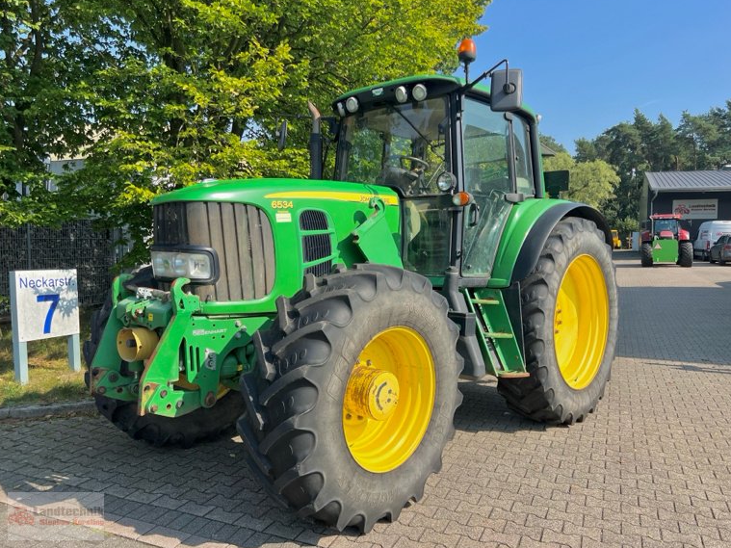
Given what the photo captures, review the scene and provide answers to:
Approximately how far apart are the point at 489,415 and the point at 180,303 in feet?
9.89

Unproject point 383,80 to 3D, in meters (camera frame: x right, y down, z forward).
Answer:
(0.27, -2.82, 8.18)

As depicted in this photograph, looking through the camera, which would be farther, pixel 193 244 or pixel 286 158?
pixel 286 158

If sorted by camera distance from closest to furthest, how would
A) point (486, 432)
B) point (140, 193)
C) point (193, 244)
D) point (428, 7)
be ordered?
point (193, 244) → point (486, 432) → point (140, 193) → point (428, 7)

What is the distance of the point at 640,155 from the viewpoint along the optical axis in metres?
72.5

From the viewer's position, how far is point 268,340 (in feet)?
9.44

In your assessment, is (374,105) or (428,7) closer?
(374,105)

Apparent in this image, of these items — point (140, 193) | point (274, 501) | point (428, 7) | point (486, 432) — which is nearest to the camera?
point (274, 501)

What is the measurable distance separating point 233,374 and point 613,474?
2.54 m

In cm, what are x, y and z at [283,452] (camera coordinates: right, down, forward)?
(-39, 85, 267)

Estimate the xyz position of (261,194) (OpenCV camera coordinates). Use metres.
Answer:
(-0.64, -0.49, 3.43)

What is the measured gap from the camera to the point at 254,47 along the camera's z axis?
715 centimetres

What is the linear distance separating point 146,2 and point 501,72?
17.4 feet

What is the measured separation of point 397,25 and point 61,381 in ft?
21.0

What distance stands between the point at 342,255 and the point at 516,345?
151 centimetres

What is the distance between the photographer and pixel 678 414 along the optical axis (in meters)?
4.90

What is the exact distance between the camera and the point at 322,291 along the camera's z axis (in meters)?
3.01

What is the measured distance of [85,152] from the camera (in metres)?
7.62

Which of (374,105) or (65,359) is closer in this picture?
(374,105)

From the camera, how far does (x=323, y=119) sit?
492 centimetres

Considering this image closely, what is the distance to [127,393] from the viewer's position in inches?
137

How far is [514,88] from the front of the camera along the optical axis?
3.72m

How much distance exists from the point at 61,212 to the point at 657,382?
7226mm
